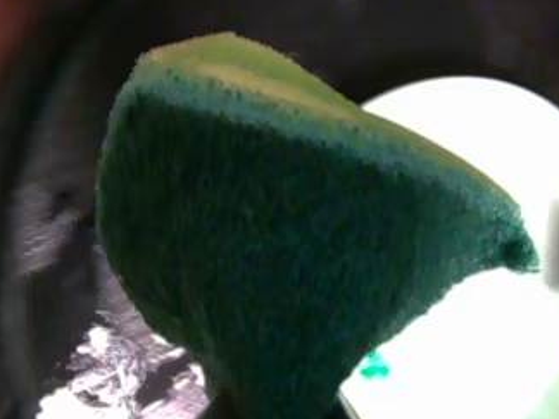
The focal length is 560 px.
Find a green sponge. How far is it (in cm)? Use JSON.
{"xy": [297, 225], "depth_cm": 7.6}
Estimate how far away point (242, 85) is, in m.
0.079
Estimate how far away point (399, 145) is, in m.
0.078
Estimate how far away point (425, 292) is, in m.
0.081
